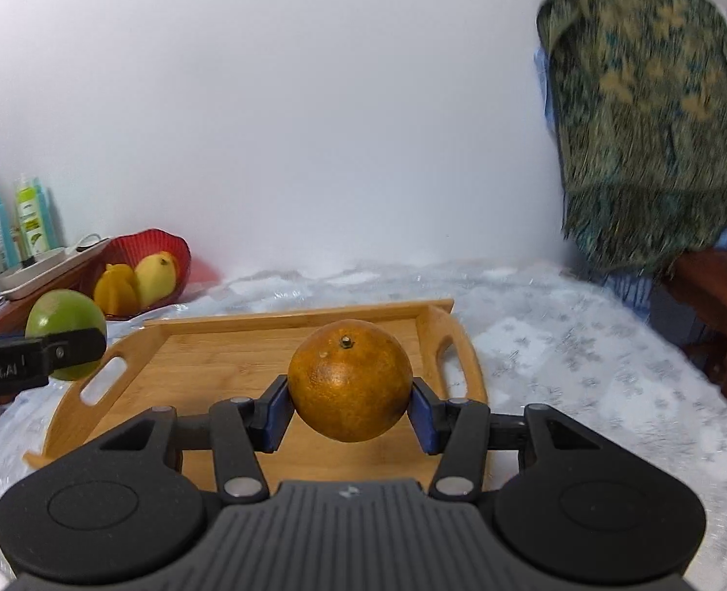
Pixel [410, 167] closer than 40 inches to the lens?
yep
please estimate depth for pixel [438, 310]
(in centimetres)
35.6 centimetres
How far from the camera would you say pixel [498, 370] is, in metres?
0.307 metres
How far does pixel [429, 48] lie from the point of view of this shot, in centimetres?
53.3 centimetres
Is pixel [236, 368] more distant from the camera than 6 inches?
yep
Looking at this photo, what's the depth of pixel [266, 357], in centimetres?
35.4 centimetres
